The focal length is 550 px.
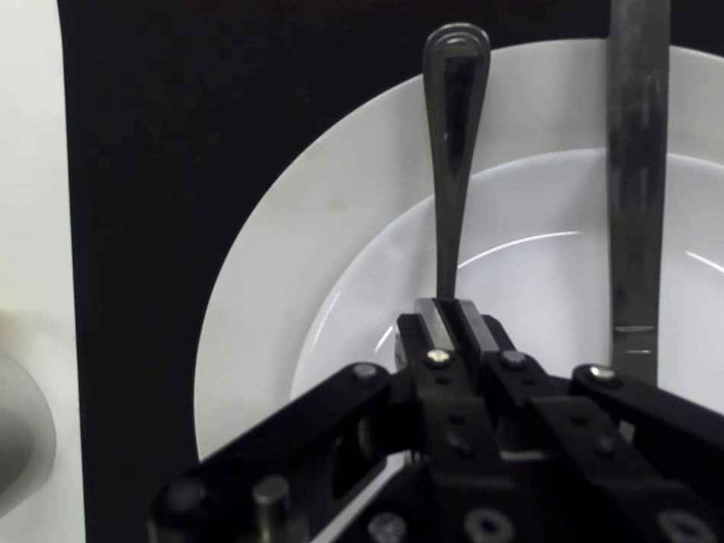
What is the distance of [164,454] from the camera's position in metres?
0.24

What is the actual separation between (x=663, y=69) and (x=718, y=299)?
0.247 feet

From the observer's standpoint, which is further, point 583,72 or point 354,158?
point 354,158

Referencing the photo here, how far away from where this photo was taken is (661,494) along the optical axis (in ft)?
0.26

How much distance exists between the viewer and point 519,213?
0.18 meters

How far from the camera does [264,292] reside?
0.20 meters

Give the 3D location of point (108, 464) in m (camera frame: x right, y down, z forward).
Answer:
(-0.114, 0.087, 0.246)

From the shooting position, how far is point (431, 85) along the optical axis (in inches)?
6.63

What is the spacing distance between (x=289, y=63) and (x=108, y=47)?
0.246ft

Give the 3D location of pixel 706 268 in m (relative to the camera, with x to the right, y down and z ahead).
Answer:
(0.108, -0.001, 0.175)

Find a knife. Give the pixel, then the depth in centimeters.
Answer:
(636, 188), 15.9 centimeters

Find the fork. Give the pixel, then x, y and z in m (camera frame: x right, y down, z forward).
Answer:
(451, 150), at (0.028, -0.037, 0.171)

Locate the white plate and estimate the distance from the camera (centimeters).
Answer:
(276, 248), 19.4 centimeters

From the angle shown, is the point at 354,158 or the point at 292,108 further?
the point at 292,108

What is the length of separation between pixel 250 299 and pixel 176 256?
49mm

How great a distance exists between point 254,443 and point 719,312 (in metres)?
0.15

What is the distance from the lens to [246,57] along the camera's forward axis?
208 millimetres

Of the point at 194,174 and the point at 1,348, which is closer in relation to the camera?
the point at 194,174

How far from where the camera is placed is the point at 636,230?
0.530ft

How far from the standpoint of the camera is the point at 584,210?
0.585 ft
